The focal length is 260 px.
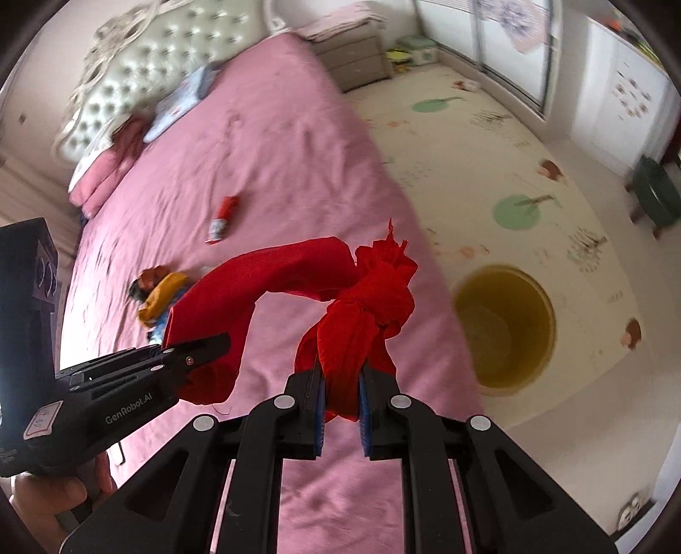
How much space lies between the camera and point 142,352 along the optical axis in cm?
14.3

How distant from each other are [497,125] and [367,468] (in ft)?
4.624

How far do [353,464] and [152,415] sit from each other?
269mm

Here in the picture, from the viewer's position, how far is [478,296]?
0.673 metres

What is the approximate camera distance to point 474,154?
914 millimetres

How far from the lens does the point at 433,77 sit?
45.71 inches

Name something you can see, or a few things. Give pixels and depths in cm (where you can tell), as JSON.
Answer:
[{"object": "nightstand", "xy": [353, 56]}, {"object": "dark green stool", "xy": [656, 192]}, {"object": "headboard", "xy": [141, 73]}, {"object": "yellow bin", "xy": [507, 328], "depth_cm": 67.7}]

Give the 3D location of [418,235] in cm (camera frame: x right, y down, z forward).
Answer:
(11.7, -7.6, 36.8)

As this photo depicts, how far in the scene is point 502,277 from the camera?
537 millimetres

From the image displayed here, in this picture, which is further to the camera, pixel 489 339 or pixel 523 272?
pixel 489 339

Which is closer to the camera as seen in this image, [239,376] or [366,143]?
[239,376]

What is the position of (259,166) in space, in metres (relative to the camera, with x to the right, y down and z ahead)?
(-0.171, -0.258, 0.502)

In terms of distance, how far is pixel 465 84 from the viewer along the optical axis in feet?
3.415

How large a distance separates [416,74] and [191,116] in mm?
1357

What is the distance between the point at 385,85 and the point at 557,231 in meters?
1.285

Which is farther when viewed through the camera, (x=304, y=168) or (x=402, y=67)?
(x=402, y=67)

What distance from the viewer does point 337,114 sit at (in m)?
0.491

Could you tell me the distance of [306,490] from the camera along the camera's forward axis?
0.268m
